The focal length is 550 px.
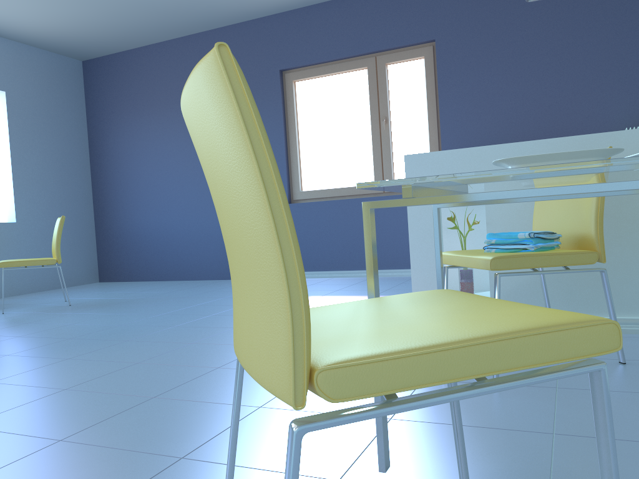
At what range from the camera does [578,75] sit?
4.18 metres

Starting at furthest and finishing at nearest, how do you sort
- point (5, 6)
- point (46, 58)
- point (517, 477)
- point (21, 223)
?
point (46, 58)
point (21, 223)
point (5, 6)
point (517, 477)

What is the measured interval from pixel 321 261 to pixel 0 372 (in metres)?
3.22

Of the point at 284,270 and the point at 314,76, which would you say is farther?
the point at 314,76

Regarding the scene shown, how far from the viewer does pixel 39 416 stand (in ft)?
5.36

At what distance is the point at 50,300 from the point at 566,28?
4.73 m

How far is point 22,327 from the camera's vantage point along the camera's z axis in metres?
3.37

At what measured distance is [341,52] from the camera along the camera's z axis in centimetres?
495

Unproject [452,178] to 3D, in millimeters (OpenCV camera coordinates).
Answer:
(241, -110, 1005)

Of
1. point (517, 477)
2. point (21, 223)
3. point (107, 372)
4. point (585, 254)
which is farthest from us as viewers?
point (21, 223)

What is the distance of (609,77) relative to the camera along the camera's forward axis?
4.09 meters

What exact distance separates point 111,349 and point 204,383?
86cm

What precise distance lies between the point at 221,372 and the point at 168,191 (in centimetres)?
413

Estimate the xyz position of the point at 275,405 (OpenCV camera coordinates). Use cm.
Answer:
(-13, 48, 160)

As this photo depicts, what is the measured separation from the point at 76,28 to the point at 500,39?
12.6ft

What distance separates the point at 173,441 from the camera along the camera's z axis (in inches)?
53.8

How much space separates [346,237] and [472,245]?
7.62ft

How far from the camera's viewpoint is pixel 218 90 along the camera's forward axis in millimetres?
563

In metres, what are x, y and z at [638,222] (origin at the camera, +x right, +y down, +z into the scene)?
(1.24, -0.07, 2.16)

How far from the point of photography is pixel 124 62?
5972mm

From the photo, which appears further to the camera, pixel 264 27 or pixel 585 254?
pixel 264 27

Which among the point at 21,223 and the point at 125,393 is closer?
the point at 125,393

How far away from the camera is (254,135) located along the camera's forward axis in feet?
1.81
